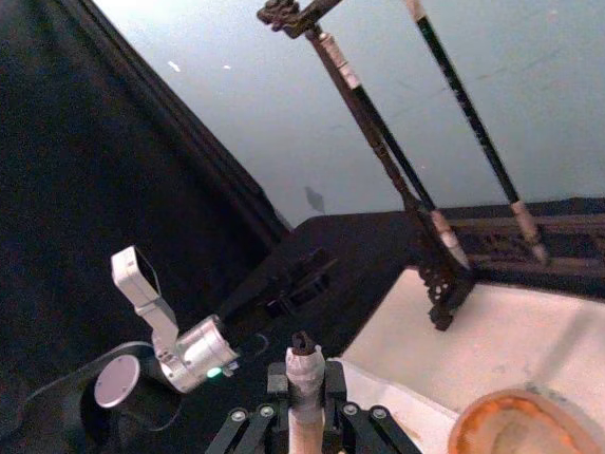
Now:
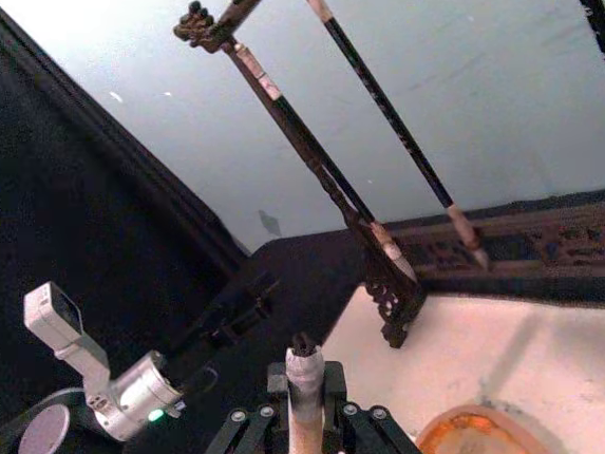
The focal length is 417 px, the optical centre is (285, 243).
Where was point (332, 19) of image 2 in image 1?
[424, 17]
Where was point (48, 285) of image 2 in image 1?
[132, 249]
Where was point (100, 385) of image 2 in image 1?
[168, 341]
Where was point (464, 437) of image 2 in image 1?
[507, 418]
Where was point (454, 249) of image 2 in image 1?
[513, 242]
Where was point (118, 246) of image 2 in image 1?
[168, 212]
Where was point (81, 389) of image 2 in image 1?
[148, 343]
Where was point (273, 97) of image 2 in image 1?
[352, 86]
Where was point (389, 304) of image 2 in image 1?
[438, 289]
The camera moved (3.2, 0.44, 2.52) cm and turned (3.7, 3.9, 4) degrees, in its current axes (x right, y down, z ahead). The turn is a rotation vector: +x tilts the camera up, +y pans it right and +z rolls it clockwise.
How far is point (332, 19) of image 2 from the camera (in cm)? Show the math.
Same point in image 1: (424, 17)
Lens distortion: small
With the camera's turn undone = (424, 17) rotated by (-3.7, -3.9, -4) degrees = (375, 47)
Parallax in x = 375 - 332 = 43 px
Pixels from centre = 375 - 285 = 90 px
Depth = (focal length * move right - pixels from centre * move ahead) / parallax = (417 * 3.2 - 90 * 2.52) / 43 = (1334.4 - 226.8) / 43 = 1107.6 / 43 = 25.8 cm
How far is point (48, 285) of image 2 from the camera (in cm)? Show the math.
Same point in image 1: (132, 249)
Lens distortion: small
With the camera's turn undone = (132, 249) rotated by (-3.7, -3.9, -4) degrees = (100, 289)
Parallax in x = 100 - 48 = 52 px
Pixels from centre = 100 - 285 = -185 px
Depth = (focal length * move right - pixels from centre * move ahead) / parallax = (417 * 3.2 - (-185) * 2.52) / 52 = (1334.4 - (-466.2)) / 52 = 1800.6 / 52 = 34.6 cm
